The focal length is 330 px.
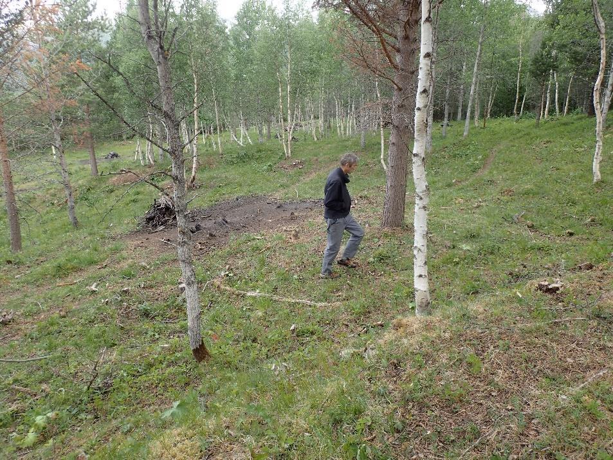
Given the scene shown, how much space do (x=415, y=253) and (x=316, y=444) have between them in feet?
9.64

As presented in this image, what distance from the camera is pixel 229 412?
13.3ft

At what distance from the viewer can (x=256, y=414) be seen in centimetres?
393

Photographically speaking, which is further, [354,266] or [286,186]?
[286,186]

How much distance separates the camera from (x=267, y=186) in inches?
788

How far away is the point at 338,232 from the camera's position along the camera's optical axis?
6953 mm

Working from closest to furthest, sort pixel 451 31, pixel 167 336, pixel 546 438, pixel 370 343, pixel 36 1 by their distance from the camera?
pixel 546 438 → pixel 370 343 → pixel 167 336 → pixel 36 1 → pixel 451 31

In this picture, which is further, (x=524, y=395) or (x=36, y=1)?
(x=36, y=1)

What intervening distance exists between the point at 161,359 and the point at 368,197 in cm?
1088

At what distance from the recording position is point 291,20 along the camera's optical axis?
25.2 meters

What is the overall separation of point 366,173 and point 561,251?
13.9m

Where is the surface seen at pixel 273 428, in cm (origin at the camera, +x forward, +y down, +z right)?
(360, 215, -36)

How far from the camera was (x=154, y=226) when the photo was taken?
13.6 metres

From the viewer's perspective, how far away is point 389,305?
245 inches

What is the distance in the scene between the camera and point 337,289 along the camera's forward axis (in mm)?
7168

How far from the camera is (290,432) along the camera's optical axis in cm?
349

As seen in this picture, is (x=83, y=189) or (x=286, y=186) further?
(x=83, y=189)

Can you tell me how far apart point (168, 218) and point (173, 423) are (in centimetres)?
1083

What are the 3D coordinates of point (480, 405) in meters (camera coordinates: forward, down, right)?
(3.31, 1.74, 1.72)

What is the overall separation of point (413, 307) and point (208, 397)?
360 cm

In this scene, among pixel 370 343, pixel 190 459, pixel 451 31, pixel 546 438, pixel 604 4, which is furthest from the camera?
pixel 451 31

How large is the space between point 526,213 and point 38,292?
1489cm

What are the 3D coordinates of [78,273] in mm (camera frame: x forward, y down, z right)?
(10734, 1408, -7331)
